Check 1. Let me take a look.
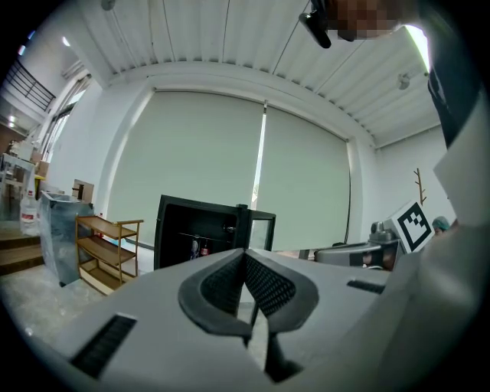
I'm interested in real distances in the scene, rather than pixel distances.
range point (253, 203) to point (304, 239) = 85 cm.
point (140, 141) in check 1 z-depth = 112 cm.
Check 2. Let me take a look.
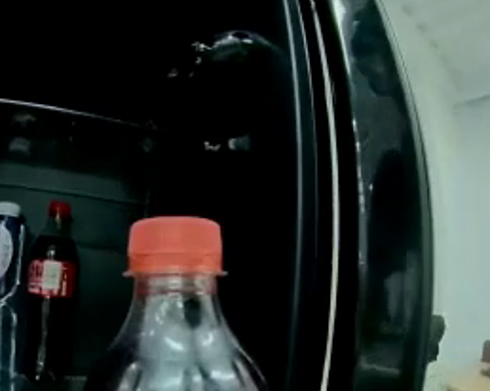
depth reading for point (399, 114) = 18 cm.
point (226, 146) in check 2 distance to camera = 27 cm.
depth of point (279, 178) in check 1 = 139 cm.
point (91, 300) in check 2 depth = 36 cm.
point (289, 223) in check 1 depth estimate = 135 cm.
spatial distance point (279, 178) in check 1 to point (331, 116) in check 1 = 160 cm.
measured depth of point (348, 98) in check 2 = 18 cm.
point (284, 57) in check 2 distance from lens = 22 cm.
